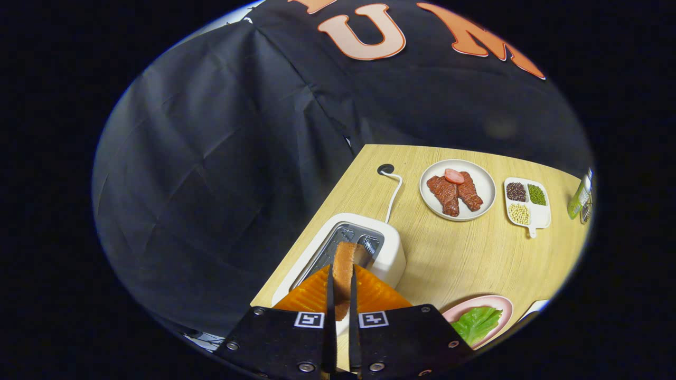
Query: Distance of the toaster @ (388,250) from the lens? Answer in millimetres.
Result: 198 mm
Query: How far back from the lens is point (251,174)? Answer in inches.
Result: 25.9 in
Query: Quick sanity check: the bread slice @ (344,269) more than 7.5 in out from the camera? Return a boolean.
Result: false
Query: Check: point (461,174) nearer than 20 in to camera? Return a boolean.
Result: true
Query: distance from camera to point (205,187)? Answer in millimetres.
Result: 504 mm
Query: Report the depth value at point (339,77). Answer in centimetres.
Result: 59.4 cm
